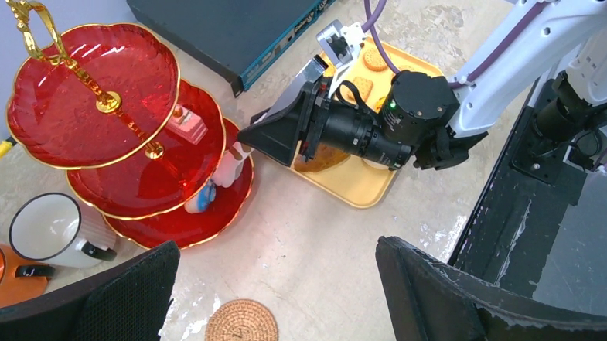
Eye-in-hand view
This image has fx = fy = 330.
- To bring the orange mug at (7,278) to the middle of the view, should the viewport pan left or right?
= left
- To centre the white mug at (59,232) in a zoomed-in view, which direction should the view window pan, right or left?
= left
